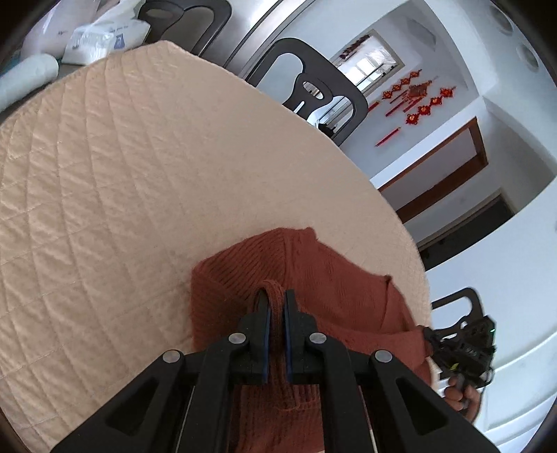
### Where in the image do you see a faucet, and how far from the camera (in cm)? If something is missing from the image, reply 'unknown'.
unknown

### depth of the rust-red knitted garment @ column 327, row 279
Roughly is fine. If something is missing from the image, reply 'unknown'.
In camera coordinates, the rust-red knitted garment @ column 327, row 279 has a depth of 21 cm.

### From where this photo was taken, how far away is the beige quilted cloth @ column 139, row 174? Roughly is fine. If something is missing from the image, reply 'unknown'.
The distance from the camera to the beige quilted cloth @ column 139, row 174 is 14 cm.

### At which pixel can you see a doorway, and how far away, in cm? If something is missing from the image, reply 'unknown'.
column 449, row 174, 208 cm

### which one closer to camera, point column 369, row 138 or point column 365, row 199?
Point column 369, row 138 and point column 365, row 199 differ in depth, and the closer of them is point column 365, row 199.

